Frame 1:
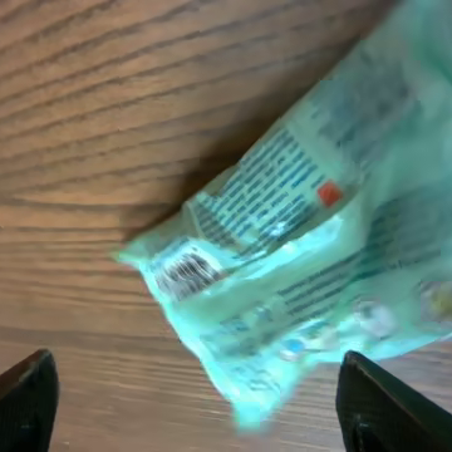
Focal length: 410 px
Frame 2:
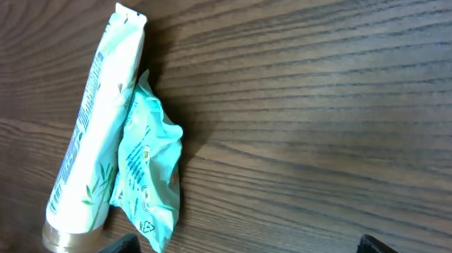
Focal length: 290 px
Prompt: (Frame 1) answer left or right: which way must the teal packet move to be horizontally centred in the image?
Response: left

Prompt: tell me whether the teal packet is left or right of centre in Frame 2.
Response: left

